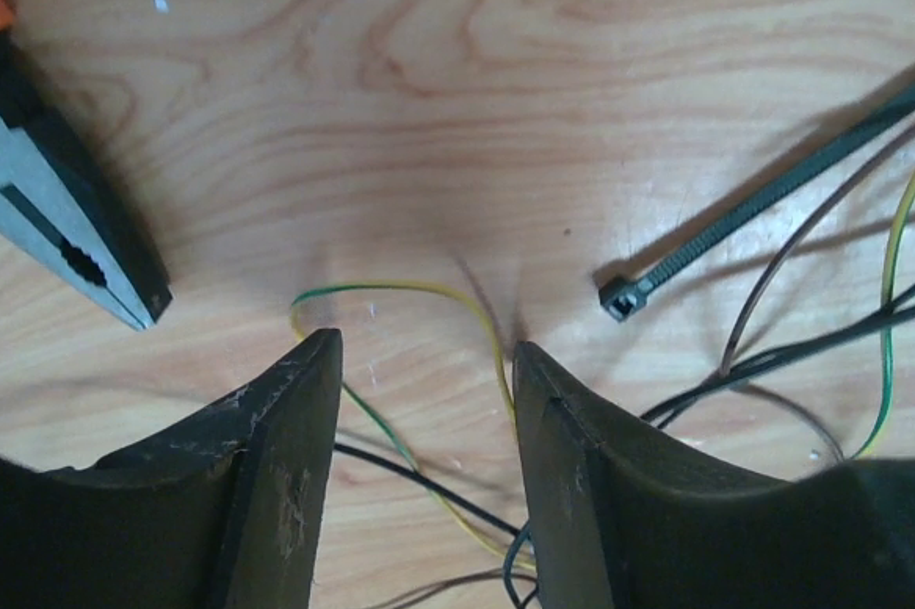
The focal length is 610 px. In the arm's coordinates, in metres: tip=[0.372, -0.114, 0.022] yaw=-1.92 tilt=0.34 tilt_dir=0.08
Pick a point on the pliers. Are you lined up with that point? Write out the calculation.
Pliers: at (3, 149)
Spot straight below the gripper: (426, 335)
Error right in the picture ≈ -0.081 m
Error up in the picture ≈ 0.052 m
Picture right, in the arm's axes = (cos(yaw), sin(yaw)) = (cos(-1.92), sin(-1.92)) = (-0.342, -0.940)
Picture up, in the arm's axes = (-sin(yaw), cos(yaw)) = (0.940, -0.342)
Move = error right × picture right + error up × picture up = -0.081 × (-0.342, -0.940) + 0.052 × (0.940, -0.342) = (0.077, 0.058) m
Target = tip + move = (0.372, -0.114) + (0.077, 0.058) = (0.449, -0.056) m
Length of the move = √(0.077² + 0.058²) = 0.096 m
Lined up (within 0.02 m)? 0.096 ≥ 0.02, so no
